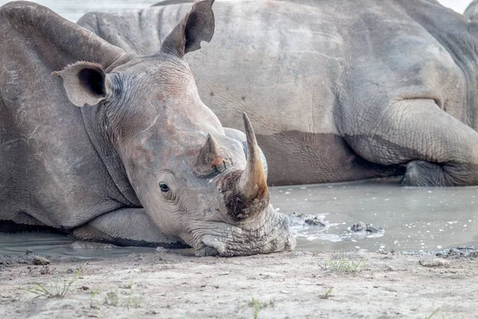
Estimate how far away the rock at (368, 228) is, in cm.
1393.7
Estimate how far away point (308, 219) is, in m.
14.625
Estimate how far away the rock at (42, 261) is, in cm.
1167.2
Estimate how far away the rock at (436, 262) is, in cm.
1080.5
